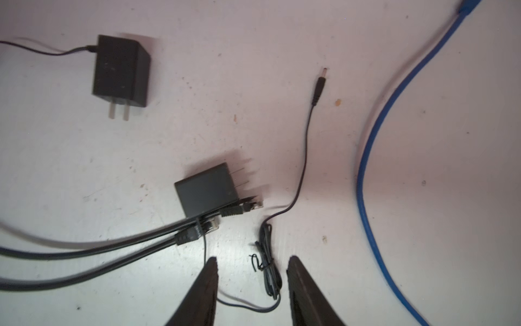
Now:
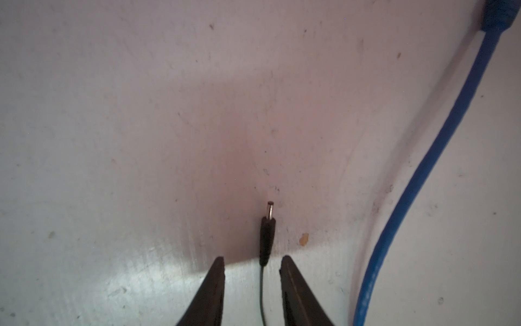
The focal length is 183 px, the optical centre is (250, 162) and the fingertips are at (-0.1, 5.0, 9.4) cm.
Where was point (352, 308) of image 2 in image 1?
[360, 160]
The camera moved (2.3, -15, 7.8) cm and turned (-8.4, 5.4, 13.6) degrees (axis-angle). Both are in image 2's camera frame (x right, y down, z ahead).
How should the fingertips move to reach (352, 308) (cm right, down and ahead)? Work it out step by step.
Same point in image 1: (360, 160)
Lens distortion: small
Without the rotation = (360, 160) rotated by (8.4, -5.4, -13.6) degrees = (333, 111)
Disparity in y = 111 - 308 = -197 px
Pixels from centre = 111 - 162 = -51 px
Depth = (focal length × move down - pixels from centre × move ahead) / disparity = (183 × (-15) - (-51) × 7.8) / (-197) = (-2745 - (-397.8)) / (-197) = -2347.2 / (-197) = 11.9 cm
Right of the camera ≈ 6.7 cm
Down from the camera ≈ 8.9 cm
From the fingertips = (right, down, depth) - fingertips = (6.7, 8.9, 11.9) - (-0.1, 5.0, 9.4) = (6.8, 3.9, 2.5) cm
Between the fingers? no
